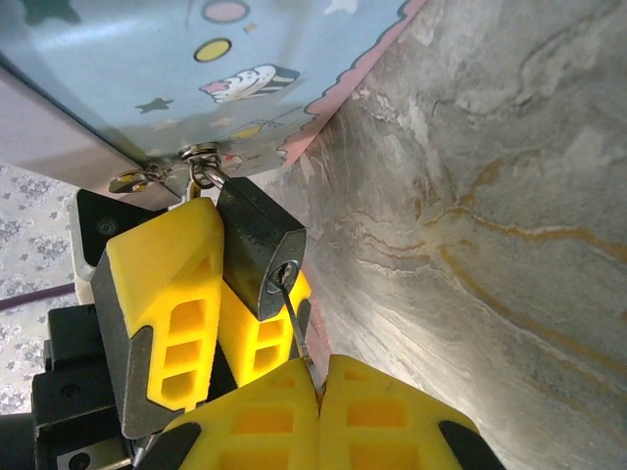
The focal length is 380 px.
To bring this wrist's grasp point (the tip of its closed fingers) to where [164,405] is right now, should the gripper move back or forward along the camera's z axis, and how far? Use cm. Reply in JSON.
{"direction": "forward", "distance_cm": 1.9}

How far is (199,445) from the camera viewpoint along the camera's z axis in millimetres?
58

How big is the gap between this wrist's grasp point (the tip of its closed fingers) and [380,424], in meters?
0.025

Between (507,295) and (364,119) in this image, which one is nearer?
(507,295)

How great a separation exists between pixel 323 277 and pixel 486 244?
161 millimetres

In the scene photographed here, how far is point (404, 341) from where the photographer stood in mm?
126

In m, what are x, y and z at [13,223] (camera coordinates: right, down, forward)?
(-0.542, -0.021, 0.680)

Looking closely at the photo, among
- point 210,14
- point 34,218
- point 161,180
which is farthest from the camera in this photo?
point 34,218

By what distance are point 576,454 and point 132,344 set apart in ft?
0.318

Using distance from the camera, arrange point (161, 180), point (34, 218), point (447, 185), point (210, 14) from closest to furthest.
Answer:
point (210, 14) → point (447, 185) → point (161, 180) → point (34, 218)

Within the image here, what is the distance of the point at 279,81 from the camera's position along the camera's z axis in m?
0.081

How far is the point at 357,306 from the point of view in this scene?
0.170 m

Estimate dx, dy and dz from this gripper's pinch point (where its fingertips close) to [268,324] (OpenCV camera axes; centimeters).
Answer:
(-1.6, -0.7, 3.0)

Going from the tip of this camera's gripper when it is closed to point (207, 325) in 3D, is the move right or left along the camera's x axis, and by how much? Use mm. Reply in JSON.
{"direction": "left", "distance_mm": 32}

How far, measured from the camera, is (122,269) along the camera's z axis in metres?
0.105

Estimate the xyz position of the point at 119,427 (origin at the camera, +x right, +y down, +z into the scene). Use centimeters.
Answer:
(-7.0, 6.9, 13.6)

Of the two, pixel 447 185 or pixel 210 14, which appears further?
pixel 447 185

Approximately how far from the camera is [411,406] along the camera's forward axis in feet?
0.222

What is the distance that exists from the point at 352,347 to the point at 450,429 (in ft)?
0.503

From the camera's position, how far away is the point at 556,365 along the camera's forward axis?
0.198 ft

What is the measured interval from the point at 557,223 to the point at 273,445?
52mm

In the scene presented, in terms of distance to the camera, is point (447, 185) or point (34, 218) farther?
point (34, 218)

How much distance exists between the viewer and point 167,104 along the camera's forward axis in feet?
0.251

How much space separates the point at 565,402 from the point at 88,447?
0.471ft

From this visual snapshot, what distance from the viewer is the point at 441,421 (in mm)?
63

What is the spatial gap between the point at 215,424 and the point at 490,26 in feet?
0.242

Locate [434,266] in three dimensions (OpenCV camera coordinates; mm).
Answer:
(28, 7, 89)
